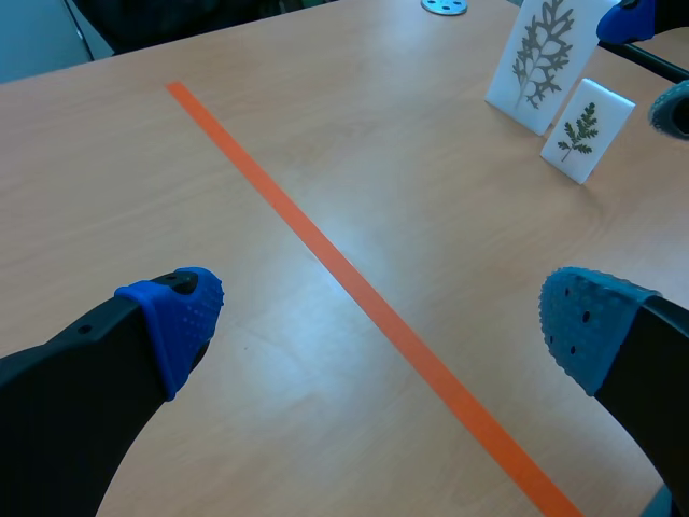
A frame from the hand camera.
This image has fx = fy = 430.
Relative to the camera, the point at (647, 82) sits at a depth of 22 inches.
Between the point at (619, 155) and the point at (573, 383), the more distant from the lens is the point at (619, 155).
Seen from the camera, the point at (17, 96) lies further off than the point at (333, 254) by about 4 inches.
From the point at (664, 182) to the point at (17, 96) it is 27 inches.
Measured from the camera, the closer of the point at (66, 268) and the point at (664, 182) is the point at (66, 268).
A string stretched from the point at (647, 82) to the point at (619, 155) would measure 7 inches.
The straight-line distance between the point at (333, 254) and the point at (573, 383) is 8 inches.
